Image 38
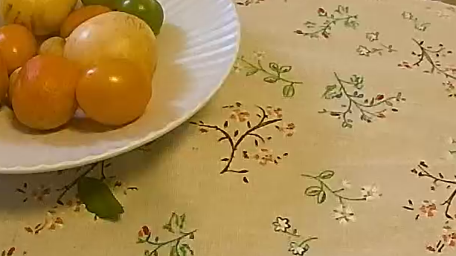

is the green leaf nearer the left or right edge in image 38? left
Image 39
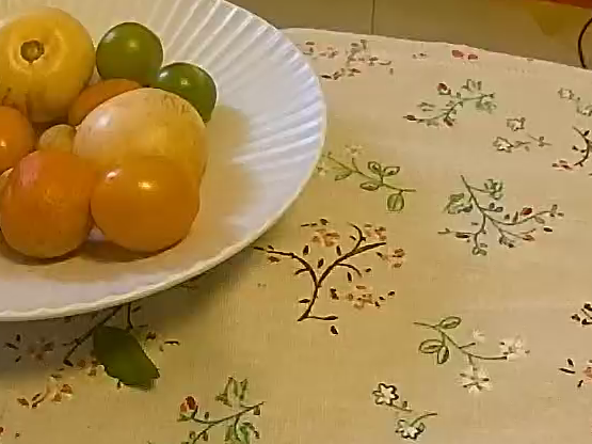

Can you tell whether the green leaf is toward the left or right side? left
